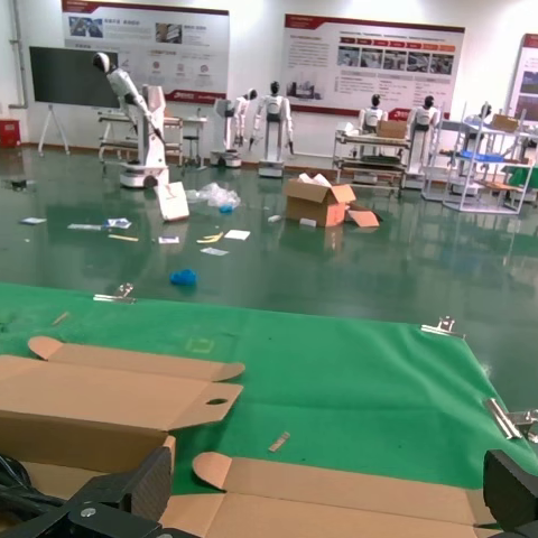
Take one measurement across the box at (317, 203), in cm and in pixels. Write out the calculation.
Actual size: about 58.3 cm
Endpoints: (287, 200), (345, 206)
Apparent size = sqrt((345 - 287)^2 + (206 - 200)^2) = 58 px
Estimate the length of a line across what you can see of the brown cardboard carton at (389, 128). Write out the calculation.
Actual size: about 38.6 cm
Endpoints: (378, 128), (406, 130)
Apparent size = sqrt((406 - 378)^2 + (130 - 128)^2) = 28 px
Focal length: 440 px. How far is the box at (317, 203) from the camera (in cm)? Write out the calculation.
Depth = focal length * actual size / apparent size = 440 * 58.3 / 58 = 442.3 cm
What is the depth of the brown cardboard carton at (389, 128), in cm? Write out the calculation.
Depth = focal length * actual size / apparent size = 440 * 38.6 / 28 = 606.6 cm
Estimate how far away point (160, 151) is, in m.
5.24
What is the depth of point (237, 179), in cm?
615.2
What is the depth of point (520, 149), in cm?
590.7
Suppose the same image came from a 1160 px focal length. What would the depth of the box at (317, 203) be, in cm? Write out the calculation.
Depth = focal length * actual size / apparent size = 1160 * 58.3 / 58 = 1166.0 cm
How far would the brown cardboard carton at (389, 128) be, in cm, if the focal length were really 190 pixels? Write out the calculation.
Depth = focal length * actual size / apparent size = 190 * 38.6 / 28 = 261.9 cm
